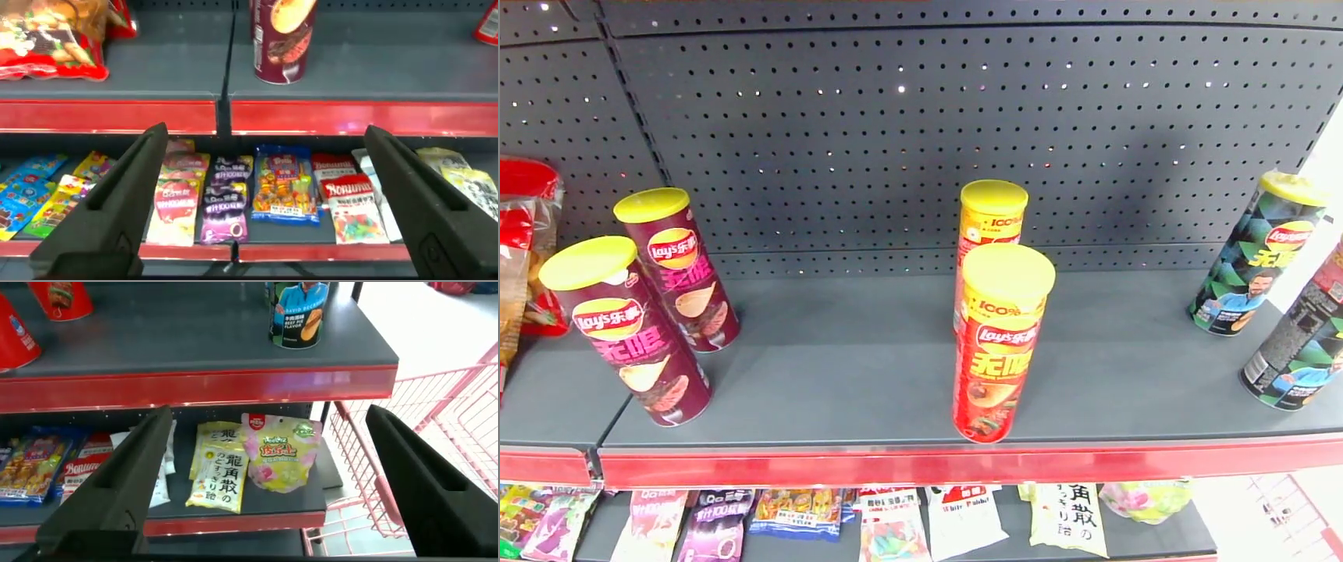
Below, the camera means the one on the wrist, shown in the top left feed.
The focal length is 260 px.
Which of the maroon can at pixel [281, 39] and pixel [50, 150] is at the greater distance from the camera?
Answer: It's pixel [50, 150].
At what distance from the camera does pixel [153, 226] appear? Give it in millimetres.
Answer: Around 590 millimetres.
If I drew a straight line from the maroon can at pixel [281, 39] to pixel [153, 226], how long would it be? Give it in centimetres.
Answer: I'd say 50.9 centimetres.
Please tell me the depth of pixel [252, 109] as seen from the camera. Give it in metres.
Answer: About 0.285 metres.
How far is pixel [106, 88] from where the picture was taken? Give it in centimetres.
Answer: About 29.9 centimetres from the camera.
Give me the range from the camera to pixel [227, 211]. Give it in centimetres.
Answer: 60.7 centimetres from the camera.
